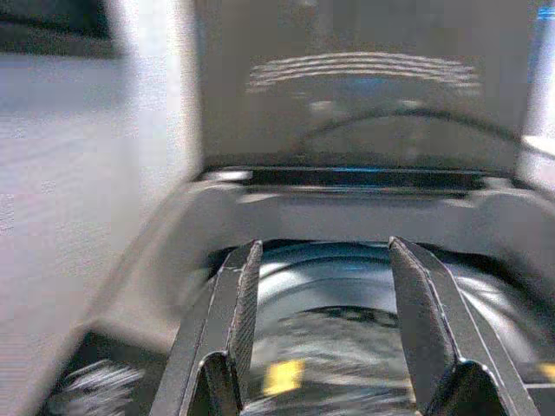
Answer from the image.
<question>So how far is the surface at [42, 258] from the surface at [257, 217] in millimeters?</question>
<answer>258 millimetres</answer>
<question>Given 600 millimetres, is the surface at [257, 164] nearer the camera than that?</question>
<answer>yes</answer>
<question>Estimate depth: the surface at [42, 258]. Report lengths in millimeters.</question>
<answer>409 millimetres</answer>
